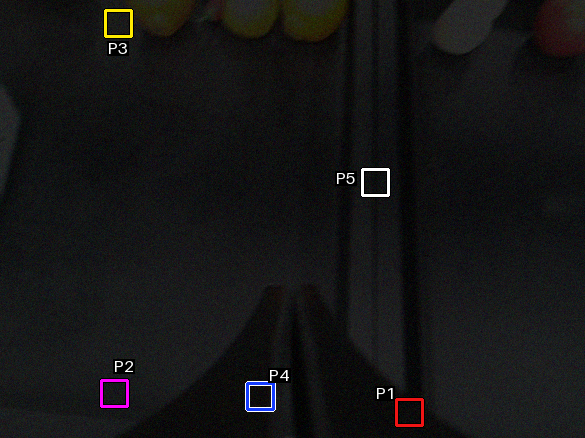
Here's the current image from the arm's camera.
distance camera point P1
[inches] roughly 2.6 in
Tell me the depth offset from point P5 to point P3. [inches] roughly 5.1 in
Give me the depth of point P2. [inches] roughly 16.6 in
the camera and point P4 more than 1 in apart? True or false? true
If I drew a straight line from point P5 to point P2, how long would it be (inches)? roughly 13.6 in
